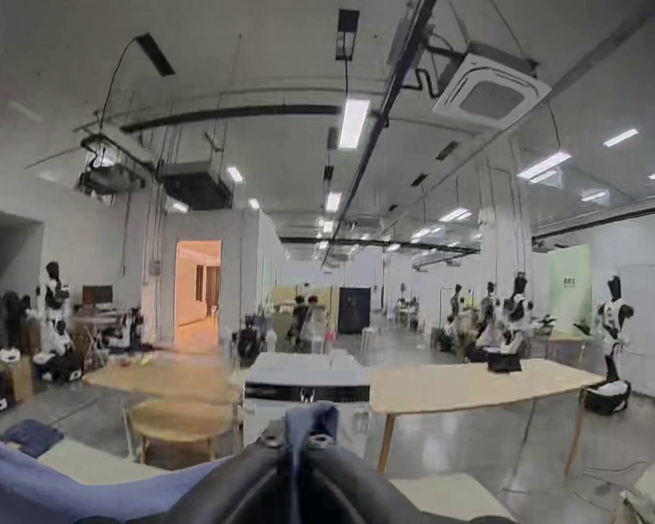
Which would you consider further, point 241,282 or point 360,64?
point 241,282

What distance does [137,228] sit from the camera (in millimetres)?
5227

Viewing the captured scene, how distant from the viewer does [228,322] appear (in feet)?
19.503

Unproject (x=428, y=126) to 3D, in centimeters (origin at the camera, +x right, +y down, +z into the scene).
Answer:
(246.6, -327.4, 620.0)

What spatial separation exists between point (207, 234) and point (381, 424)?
5408mm

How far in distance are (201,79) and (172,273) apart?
4248 millimetres

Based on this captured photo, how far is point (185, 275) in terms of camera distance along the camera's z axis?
6270 millimetres

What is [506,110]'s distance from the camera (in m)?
2.541

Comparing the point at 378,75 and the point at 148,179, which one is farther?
the point at 148,179

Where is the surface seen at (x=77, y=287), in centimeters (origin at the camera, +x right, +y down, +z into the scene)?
(-456.8, 30.1, 384.8)

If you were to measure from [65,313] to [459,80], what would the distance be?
5.309m

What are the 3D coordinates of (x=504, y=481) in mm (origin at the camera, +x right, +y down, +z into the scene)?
(1335, 1467, 1359)

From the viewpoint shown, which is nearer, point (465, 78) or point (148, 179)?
point (465, 78)

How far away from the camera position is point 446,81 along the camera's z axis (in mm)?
2470

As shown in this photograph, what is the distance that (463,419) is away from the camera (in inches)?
99.43

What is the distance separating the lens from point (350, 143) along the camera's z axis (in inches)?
159.82

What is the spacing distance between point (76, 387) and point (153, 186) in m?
4.621

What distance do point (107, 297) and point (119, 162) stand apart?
2.624 m

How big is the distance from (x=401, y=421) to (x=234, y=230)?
16.981 feet

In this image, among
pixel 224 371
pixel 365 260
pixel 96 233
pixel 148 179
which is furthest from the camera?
pixel 365 260

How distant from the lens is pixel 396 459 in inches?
72.97

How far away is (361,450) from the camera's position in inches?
45.33

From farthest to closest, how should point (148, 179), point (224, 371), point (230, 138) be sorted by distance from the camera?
point (230, 138)
point (148, 179)
point (224, 371)
